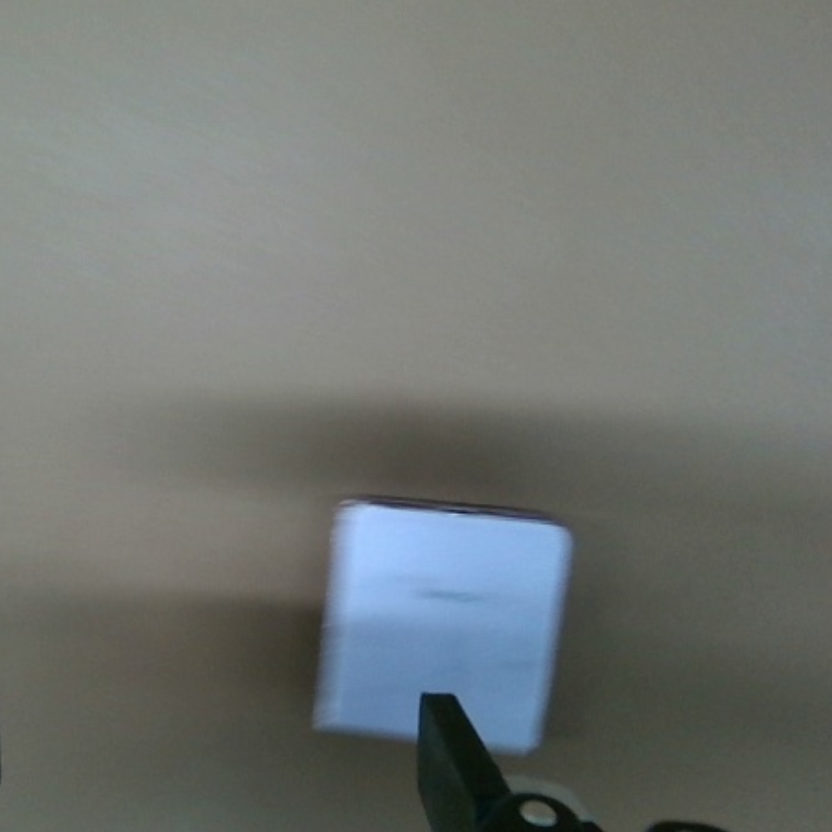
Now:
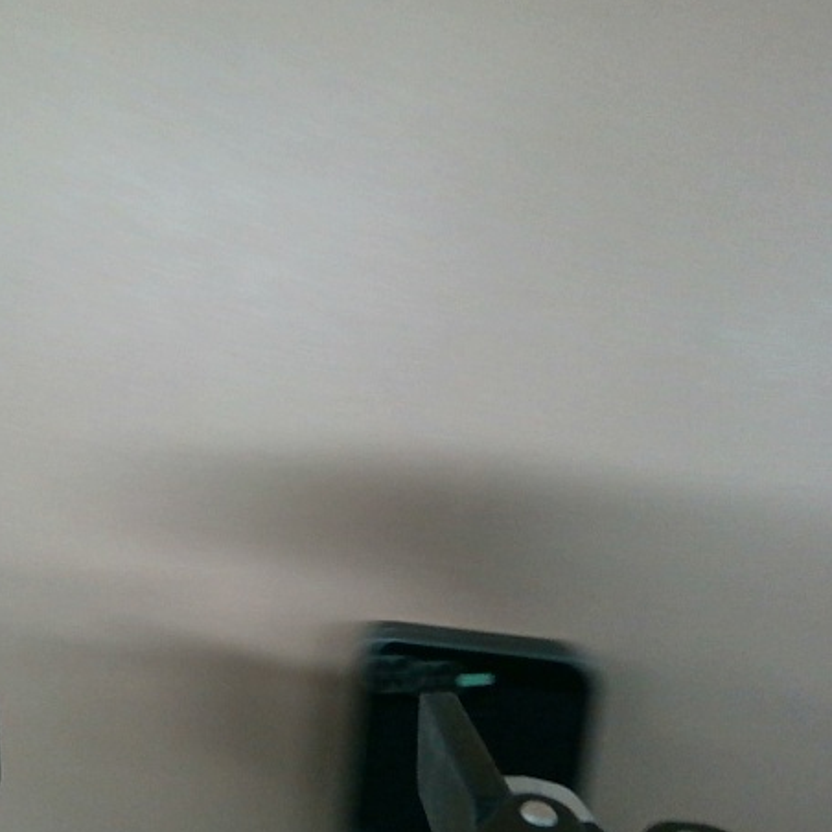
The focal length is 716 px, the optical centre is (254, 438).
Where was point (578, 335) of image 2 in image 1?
[467, 258]
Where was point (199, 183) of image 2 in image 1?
[116, 146]
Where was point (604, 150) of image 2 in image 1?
[476, 87]
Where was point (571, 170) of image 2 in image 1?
[449, 108]
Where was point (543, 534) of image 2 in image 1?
[450, 438]
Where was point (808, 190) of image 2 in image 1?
[656, 112]
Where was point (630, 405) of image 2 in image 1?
[516, 317]
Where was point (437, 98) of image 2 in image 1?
[324, 50]
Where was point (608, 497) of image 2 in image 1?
[503, 401]
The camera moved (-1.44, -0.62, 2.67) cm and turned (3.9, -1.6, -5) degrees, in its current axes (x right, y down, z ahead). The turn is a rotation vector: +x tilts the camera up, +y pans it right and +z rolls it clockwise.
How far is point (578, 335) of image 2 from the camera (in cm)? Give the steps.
Same point in image 1: (467, 258)
Lens distortion: small
Corrected for the turn = (467, 258) rotated by (-3.9, 1.6, 5) degrees = (499, 327)
Parallax in x = 499 − 578 = -79 px
Pixels from centre = 499 − 254 = 245 px
Depth = (focal length × move right − pixels from centre × move ahead) / parallax = (716 × (-1.44) − 245 × 2.67) / (-79) = (-1031.04 − 654.15) / (-79) = -1685.19 / (-79) = 21.3 cm
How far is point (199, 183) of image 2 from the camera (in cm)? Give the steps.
Same point in image 1: (116, 146)
Lens distortion: small
Corrected for the turn = (116, 146) rotated by (-3.9, 1.6, 5) degrees = (163, 193)
Parallax in x = 163 − 199 = -36 px
Pixels from centre = 163 − 254 = -91 px
Depth = (focal length × move right − pixels from centre × move ahead) / parallax = (716 × (-1.44) − (-91) × 2.67) / (-36) = (-1031.04 − (-242.97)) / (-36) = -788.07 / (-36) = 21.9 cm
